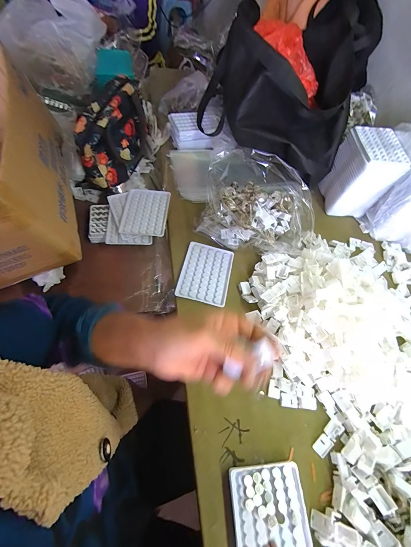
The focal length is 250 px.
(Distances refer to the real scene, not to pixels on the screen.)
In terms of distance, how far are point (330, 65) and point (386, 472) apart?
2.523 ft

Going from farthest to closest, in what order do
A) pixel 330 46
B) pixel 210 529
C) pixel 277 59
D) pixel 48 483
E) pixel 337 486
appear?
pixel 330 46
pixel 277 59
pixel 337 486
pixel 210 529
pixel 48 483

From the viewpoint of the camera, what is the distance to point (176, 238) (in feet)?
1.726

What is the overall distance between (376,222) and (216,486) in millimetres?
584

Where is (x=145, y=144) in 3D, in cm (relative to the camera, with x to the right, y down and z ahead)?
(-15.0, -32.4, 62.9)

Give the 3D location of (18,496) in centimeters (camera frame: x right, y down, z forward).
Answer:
(-12.9, 15.4, 17.2)

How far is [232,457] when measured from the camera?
0.352m

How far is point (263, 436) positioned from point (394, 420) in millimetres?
206

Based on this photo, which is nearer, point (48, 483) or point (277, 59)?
point (48, 483)

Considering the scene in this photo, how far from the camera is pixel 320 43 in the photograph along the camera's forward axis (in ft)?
1.954

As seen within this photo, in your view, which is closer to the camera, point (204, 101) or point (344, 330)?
point (344, 330)

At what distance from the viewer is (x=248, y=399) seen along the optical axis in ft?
1.278

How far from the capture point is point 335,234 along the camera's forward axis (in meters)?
0.650

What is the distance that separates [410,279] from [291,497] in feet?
1.621

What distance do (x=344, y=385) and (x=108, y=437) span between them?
35.5 cm

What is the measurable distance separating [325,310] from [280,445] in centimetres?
21.7

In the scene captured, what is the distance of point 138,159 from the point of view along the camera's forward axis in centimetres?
62.5

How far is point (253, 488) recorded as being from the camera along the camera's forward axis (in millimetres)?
323

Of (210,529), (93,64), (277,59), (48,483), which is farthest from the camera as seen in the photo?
(93,64)

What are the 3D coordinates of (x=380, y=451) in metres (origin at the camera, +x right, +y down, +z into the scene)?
(0.246, 0.250, 0.351)

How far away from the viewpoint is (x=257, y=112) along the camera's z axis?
571 millimetres

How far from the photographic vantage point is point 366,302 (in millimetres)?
420
